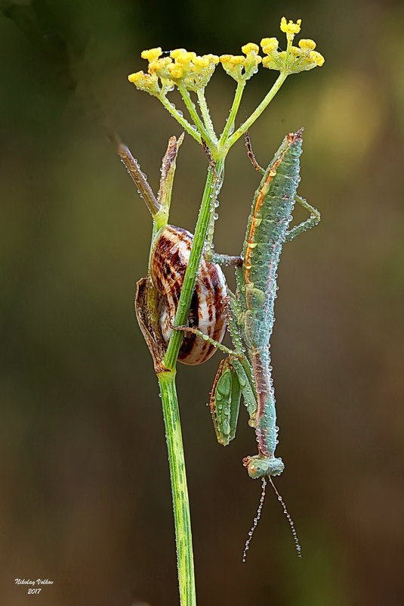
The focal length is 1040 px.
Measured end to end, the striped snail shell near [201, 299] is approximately 1.5 centimeters.
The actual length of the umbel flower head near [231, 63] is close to 1.9 centimeters.
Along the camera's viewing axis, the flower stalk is 10.5 centimeters out.
